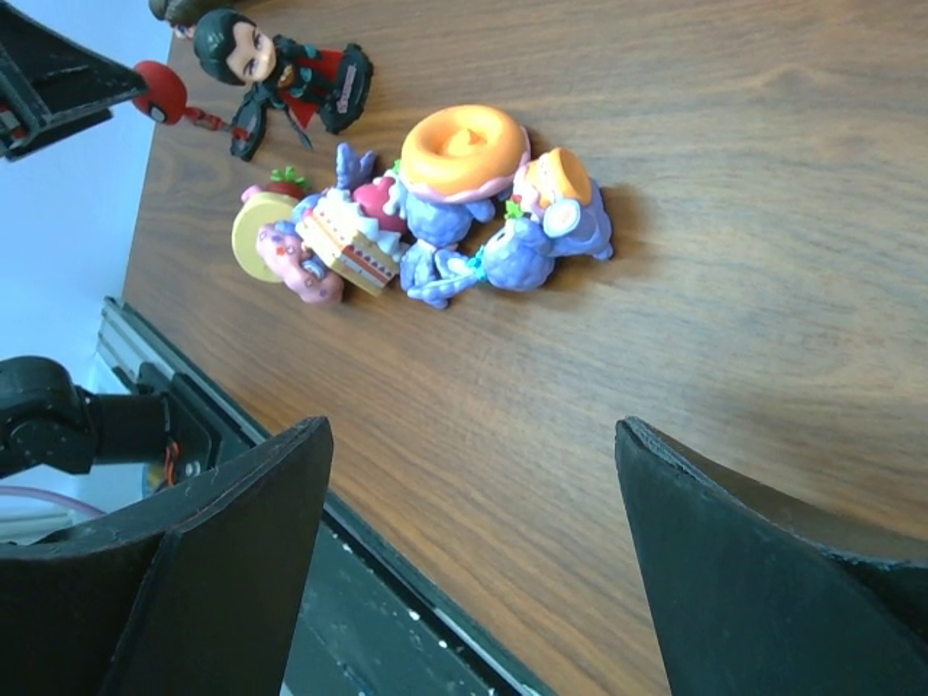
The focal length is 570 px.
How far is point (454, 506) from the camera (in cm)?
28.8
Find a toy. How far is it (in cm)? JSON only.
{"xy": [305, 80], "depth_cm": 36.2}
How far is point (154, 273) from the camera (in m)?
0.62
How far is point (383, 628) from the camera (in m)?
0.31
